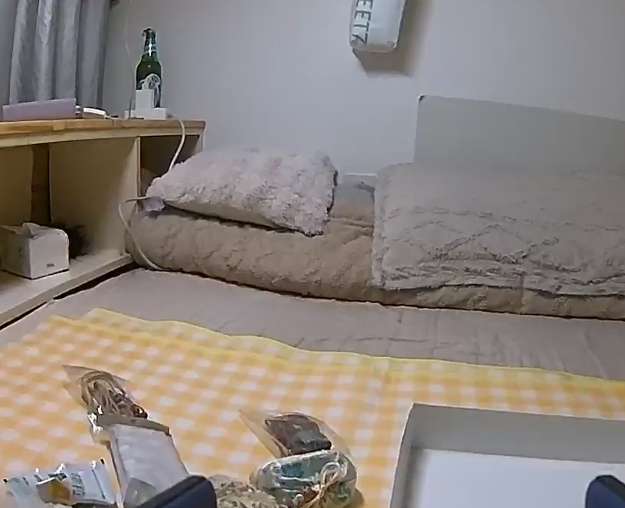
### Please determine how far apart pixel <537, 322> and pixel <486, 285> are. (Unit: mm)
Roughly 120 mm.

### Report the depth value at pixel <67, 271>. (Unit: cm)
Looks like 103.5 cm.

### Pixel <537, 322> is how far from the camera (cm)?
95.9 cm from the camera.

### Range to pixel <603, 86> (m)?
That's 1.271 m.

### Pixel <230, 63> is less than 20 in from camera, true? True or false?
False

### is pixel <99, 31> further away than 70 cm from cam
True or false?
True

